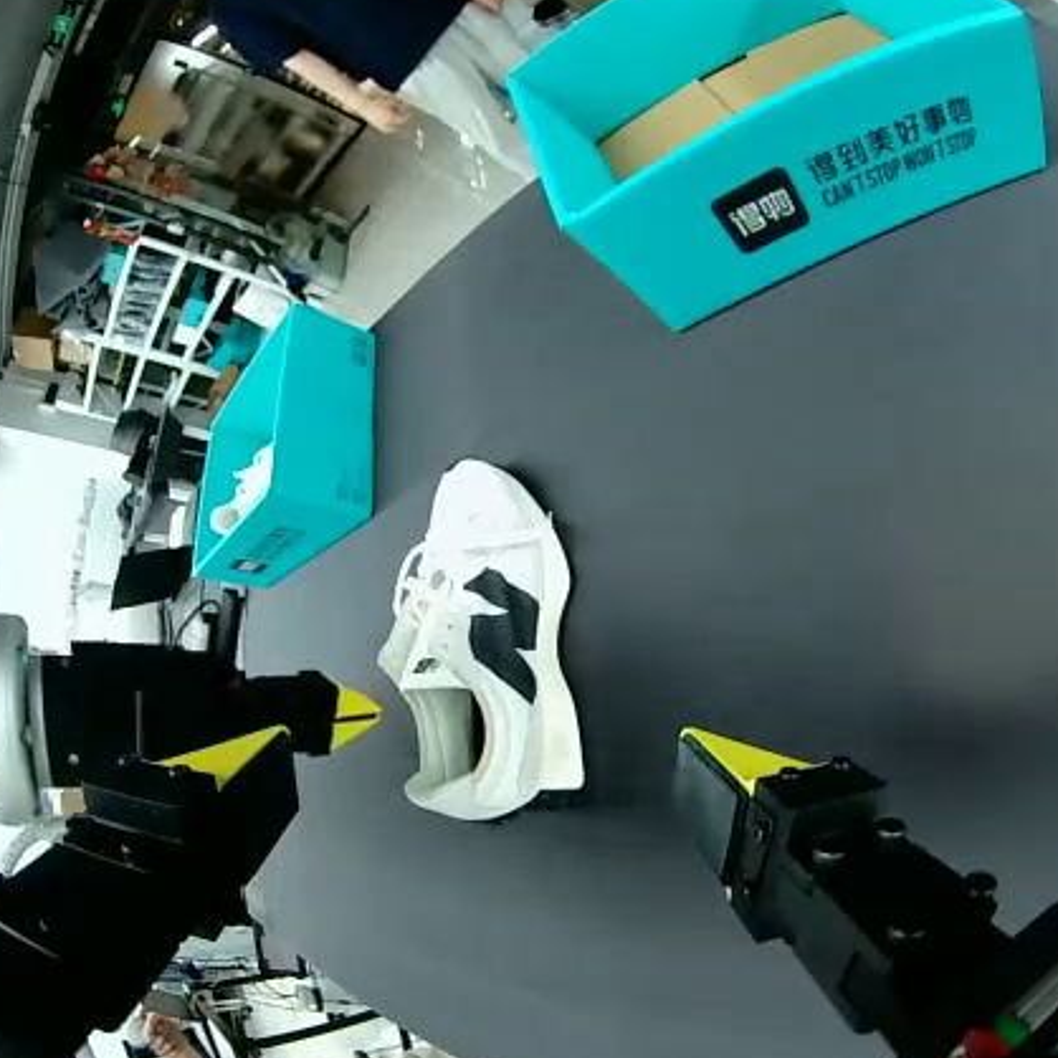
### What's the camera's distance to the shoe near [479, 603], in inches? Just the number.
15

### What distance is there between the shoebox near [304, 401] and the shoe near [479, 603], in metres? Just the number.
0.40

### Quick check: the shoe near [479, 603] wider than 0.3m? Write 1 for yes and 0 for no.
0

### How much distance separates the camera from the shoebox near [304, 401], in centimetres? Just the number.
62

